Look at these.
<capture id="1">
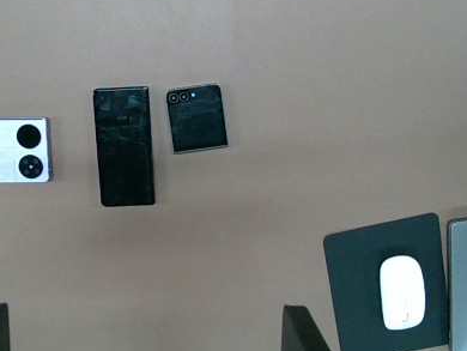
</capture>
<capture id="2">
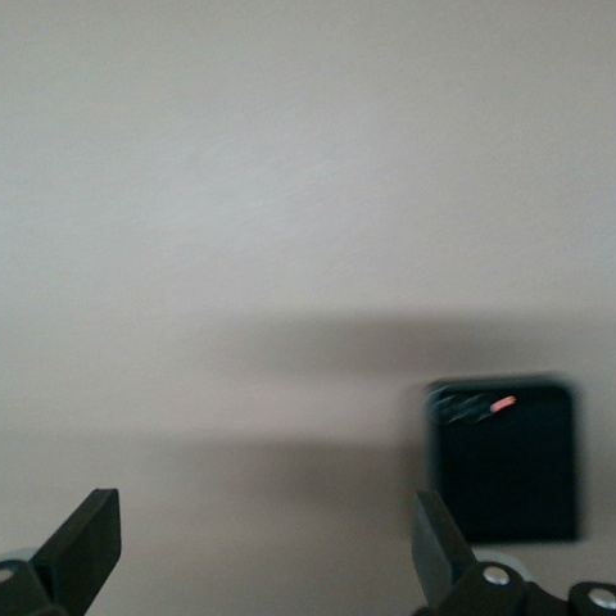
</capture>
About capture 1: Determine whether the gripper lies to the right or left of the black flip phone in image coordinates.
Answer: Right.
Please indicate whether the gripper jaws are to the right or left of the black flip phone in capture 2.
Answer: Left.
